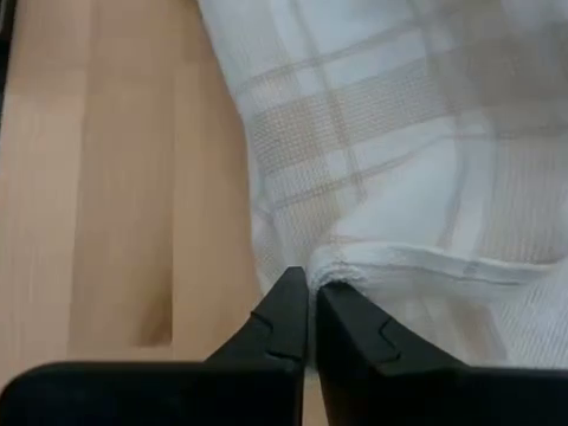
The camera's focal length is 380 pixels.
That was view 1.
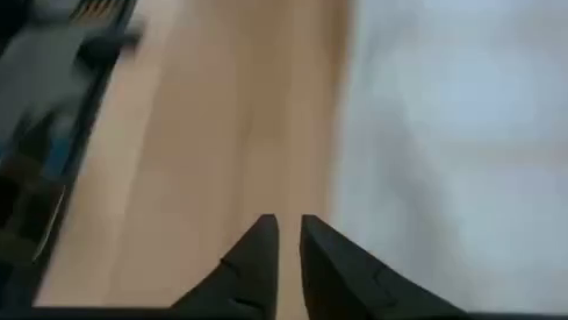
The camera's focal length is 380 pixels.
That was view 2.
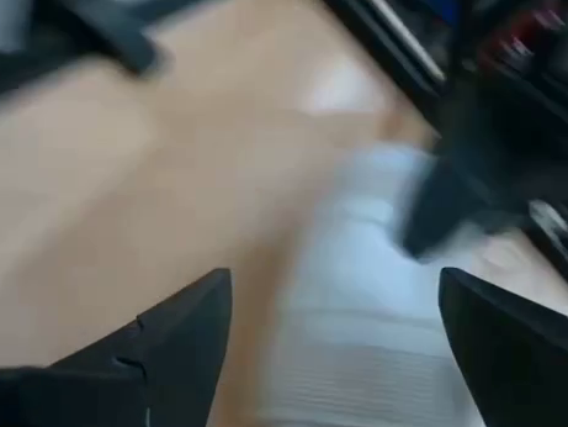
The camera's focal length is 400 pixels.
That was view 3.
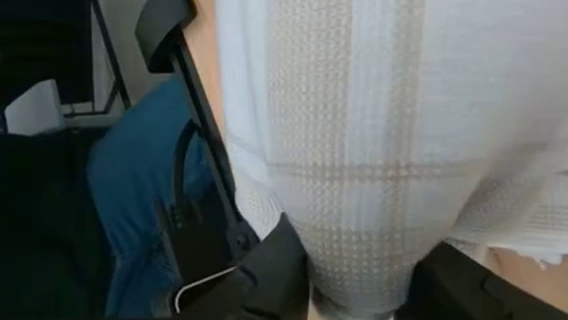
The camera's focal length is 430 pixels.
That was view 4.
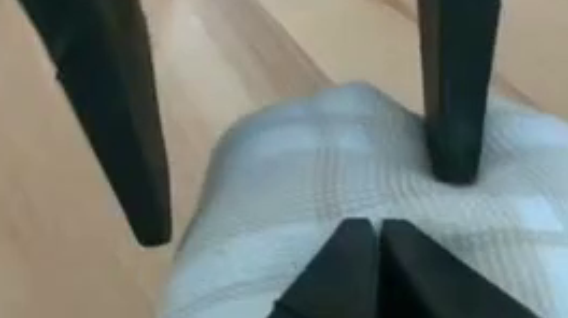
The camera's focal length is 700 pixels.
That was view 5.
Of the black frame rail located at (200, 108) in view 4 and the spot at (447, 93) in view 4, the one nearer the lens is the spot at (447, 93) in view 4.
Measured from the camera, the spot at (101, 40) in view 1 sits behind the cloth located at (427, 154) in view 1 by 0.04 meters.
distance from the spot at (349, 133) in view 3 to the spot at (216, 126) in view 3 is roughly 0.12 meters
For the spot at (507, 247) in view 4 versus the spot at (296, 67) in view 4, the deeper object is the spot at (507, 247) in view 4.
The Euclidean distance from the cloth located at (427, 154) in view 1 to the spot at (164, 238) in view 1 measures 0.12 meters.
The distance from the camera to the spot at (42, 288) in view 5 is 0.20 meters.
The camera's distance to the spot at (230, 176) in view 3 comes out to 0.20 meters.
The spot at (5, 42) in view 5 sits 0.30 meters from the camera.
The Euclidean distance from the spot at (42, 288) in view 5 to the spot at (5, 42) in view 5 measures 0.14 meters.
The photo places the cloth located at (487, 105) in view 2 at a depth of 0.19 meters.
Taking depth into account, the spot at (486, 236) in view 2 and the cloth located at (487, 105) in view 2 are 0.07 meters apart.
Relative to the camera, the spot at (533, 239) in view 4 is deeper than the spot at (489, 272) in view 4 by 0.05 meters.
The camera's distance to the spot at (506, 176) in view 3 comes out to 0.15 meters.
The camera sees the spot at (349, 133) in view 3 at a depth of 0.30 meters.
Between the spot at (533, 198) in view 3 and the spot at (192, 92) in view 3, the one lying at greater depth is the spot at (192, 92) in view 3.
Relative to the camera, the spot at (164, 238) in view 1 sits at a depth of 0.17 meters.
